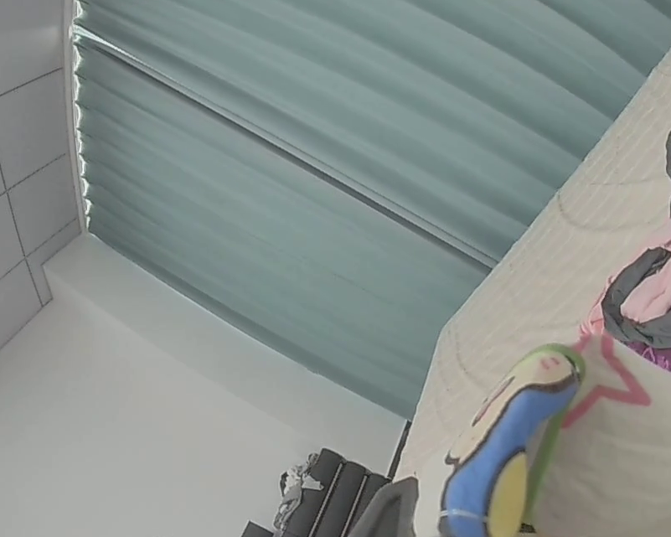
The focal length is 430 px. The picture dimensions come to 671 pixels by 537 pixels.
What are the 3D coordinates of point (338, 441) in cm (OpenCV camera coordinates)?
(0.1, 116.2, 283.5)

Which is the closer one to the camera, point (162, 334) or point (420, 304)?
point (420, 304)

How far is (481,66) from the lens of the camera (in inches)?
56.22

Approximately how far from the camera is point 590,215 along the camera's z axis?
3.030ft

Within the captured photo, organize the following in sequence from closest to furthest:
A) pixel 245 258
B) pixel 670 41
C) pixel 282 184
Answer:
pixel 670 41
pixel 282 184
pixel 245 258

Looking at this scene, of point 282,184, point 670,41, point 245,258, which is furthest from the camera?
point 245,258

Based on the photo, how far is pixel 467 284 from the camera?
207.9 cm

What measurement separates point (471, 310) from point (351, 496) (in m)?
1.714

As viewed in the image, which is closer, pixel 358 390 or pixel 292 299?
pixel 292 299

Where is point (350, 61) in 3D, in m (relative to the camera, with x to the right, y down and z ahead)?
(0.042, -0.822, 1.633)

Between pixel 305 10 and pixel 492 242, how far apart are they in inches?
49.91

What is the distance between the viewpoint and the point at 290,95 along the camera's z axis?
6.038 feet

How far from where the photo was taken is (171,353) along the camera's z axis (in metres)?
2.913

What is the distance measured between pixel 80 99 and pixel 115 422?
212.9 centimetres

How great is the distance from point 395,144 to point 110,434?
2.677 meters

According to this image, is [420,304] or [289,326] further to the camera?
[289,326]

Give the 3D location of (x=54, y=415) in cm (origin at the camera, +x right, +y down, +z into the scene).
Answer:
(-201.5, 101.5, 277.4)

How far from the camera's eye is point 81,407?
286.2cm

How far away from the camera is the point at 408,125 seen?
67.01 inches

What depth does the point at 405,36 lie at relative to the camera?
1.484m

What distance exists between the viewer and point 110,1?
1.923m

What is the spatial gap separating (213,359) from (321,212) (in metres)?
1.424

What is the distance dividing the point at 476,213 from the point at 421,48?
0.732 metres
